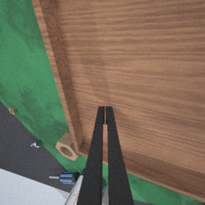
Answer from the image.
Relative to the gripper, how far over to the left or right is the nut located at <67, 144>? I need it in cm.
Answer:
left by 5
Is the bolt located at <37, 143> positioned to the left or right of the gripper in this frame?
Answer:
left
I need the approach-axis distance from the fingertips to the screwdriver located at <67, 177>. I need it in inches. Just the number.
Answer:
1
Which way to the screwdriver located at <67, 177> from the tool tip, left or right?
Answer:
left
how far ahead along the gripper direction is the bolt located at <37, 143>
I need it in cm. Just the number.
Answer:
6
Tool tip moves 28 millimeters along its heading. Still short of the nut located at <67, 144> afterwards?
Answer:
Nope
